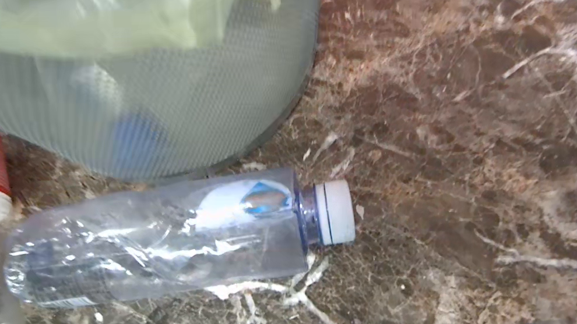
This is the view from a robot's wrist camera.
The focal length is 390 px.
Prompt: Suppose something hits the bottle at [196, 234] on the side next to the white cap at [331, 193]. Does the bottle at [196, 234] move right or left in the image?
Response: left

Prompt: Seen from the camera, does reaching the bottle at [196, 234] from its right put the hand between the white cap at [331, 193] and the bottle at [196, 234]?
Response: yes

